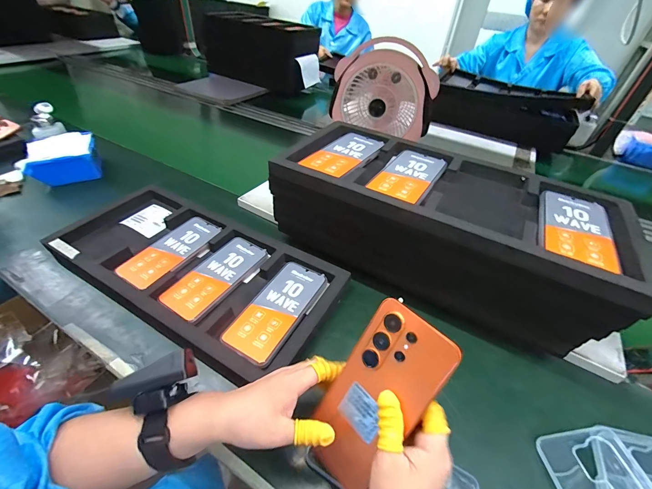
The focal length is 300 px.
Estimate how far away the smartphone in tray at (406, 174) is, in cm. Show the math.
Edge pixels: (365, 186), (446, 163)
Real span ≈ 13.1 cm
Apparent span = √((446 − 365)² + (186 − 163)²) = 84 px
Distance from the camera = focal length × real span ÷ apparent span = 300 × 13.1 ÷ 84 = 46.8 cm
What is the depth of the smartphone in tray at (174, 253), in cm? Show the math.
Edge pixels: (126, 281), (211, 223)
Real span ≈ 18.1 cm
Apparent span = √((211 − 126)² + (281 − 223)²) = 103 px
Distance from the camera = focal length × real span ÷ apparent span = 300 × 18.1 ÷ 103 = 52.7 cm
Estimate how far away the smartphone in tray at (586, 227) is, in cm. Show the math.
Edge pixels: (543, 191), (622, 274)
Real span ≈ 14.8 cm
Apparent span = √((622 − 543)² + (274 − 191)²) = 115 px
Distance from the camera = focal length × real span ÷ apparent span = 300 × 14.8 ÷ 115 = 38.6 cm
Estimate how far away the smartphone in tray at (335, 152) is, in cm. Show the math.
Edge pixels: (297, 163), (384, 143)
Real span ≈ 14.9 cm
Apparent span = √((384 − 297)² + (163 − 143)²) = 89 px
Distance from the camera = focal length × real span ÷ apparent span = 300 × 14.9 ÷ 89 = 50.2 cm
